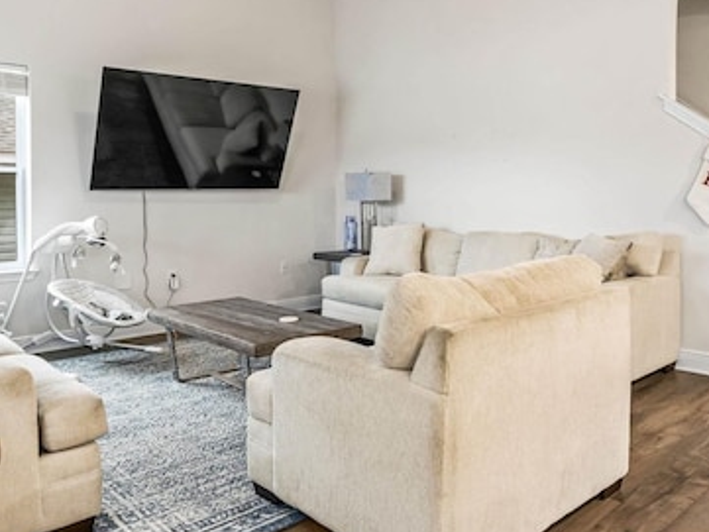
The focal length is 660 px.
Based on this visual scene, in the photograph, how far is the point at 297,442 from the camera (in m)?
2.32

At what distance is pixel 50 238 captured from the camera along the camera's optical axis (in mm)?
4907

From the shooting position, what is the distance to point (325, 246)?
6.92 meters

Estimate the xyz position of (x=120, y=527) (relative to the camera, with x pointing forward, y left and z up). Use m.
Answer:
(2.44, 0.82, -0.91)

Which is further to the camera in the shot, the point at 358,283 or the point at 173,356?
the point at 358,283

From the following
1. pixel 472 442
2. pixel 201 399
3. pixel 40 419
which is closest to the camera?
pixel 472 442

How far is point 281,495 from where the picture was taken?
8.02 feet

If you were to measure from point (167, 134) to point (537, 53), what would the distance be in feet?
10.0

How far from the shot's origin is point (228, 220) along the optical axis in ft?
20.1

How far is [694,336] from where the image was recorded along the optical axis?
4.31 meters

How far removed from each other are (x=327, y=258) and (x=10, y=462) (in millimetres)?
4337

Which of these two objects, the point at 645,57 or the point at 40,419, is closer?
the point at 40,419

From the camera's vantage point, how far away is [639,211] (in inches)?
177

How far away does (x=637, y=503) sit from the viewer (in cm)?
254

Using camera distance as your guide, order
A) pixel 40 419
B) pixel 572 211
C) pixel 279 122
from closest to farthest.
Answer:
pixel 40 419 < pixel 572 211 < pixel 279 122

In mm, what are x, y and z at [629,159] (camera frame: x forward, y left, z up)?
(4500, -1949, 752)

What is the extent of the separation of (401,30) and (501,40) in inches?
48.0

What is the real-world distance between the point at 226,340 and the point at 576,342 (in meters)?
1.94

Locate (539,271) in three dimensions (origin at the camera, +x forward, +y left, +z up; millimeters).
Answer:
(2249, -642, -18)

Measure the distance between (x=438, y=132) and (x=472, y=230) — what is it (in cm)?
96

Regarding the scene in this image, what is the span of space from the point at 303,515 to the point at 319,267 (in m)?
4.56

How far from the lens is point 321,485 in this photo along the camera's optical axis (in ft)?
7.34

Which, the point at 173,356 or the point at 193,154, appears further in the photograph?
the point at 193,154
